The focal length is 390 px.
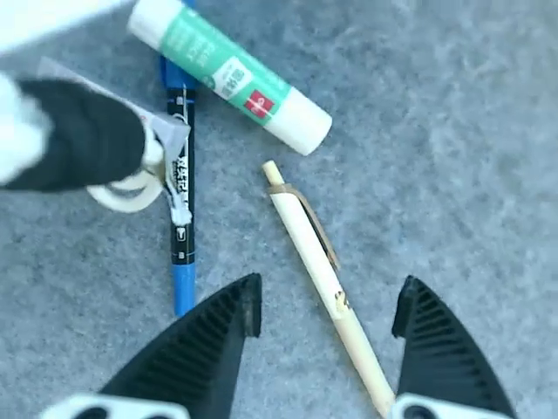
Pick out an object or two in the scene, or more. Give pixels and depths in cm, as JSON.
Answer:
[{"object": "cream pen", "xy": [318, 261], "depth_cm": 17.4}]

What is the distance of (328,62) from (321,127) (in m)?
0.033

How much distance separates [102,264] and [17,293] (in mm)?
42

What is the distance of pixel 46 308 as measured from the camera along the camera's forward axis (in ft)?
0.598

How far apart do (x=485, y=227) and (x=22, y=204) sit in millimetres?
208

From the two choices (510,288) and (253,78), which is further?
(510,288)

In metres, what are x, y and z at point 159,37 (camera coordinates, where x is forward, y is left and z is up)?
(0.137, 0.045, 0.060)

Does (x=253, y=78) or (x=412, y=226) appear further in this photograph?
(x=412, y=226)

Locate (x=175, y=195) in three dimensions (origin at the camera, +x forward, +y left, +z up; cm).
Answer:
(16.5, 4.8, 0.6)

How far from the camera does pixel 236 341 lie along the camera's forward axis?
0.358 feet

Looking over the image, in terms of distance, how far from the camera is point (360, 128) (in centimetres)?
17.2

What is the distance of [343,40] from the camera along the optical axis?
166 mm

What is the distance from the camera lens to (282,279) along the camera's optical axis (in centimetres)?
18.4

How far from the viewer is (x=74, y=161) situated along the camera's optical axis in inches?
3.56

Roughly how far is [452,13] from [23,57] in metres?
0.180

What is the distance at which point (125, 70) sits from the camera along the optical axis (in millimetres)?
165

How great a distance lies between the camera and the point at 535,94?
0.568 feet

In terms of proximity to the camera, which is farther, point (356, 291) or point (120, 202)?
point (356, 291)
